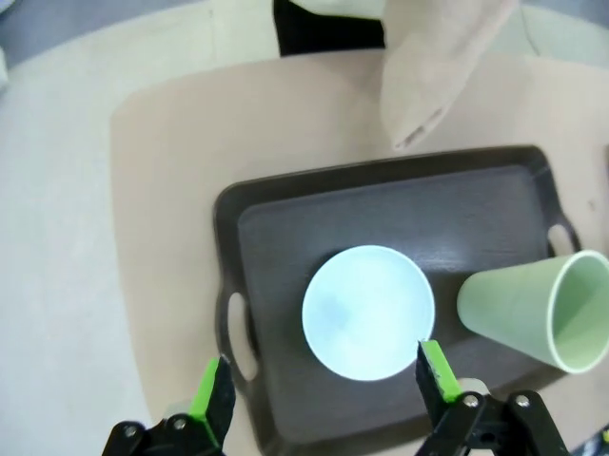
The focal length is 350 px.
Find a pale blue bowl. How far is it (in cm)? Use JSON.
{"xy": [368, 309], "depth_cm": 31.6}
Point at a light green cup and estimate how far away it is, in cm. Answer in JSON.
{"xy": [544, 308], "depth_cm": 19.1}
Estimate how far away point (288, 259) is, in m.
0.33
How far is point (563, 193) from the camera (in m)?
0.38
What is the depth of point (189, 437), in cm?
8.8
